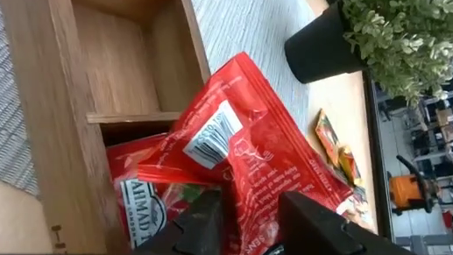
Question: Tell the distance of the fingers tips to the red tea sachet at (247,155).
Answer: 1.6 centimeters

